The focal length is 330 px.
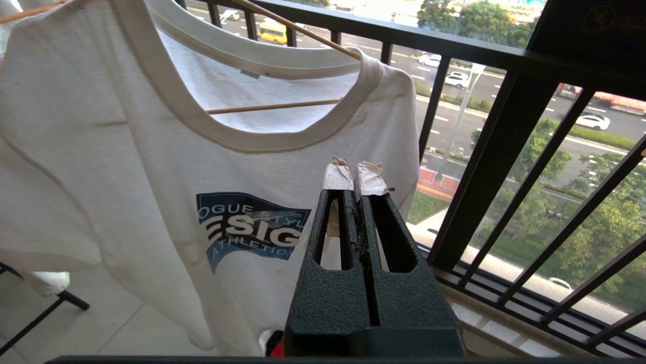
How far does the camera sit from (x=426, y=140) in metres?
0.714

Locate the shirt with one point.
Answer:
(151,167)

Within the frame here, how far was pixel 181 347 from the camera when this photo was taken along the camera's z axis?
0.936 meters

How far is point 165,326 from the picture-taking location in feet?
3.219
